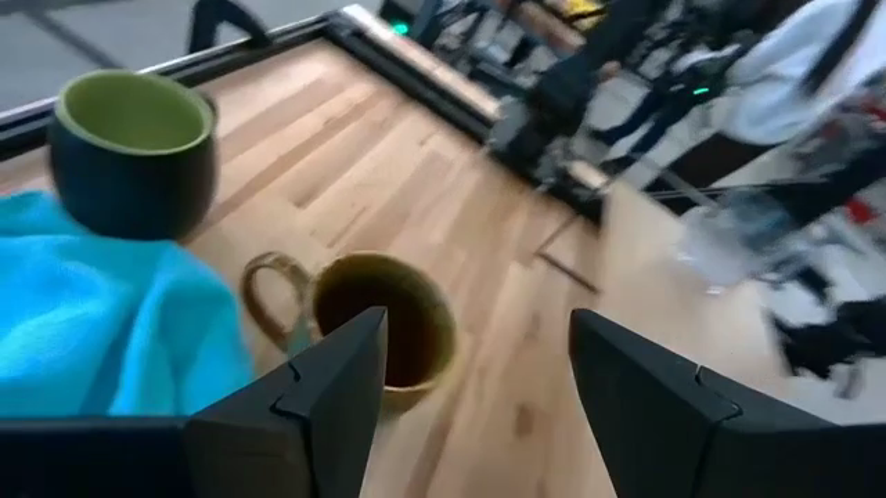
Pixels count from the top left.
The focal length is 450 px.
<question>What translation, in centimetres, carries the fingertip point onto the brown mug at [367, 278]? Express it along the camera axes: x right, y down, z forward.</question>
<answer>(-6.5, -0.1, 20.5)</answer>
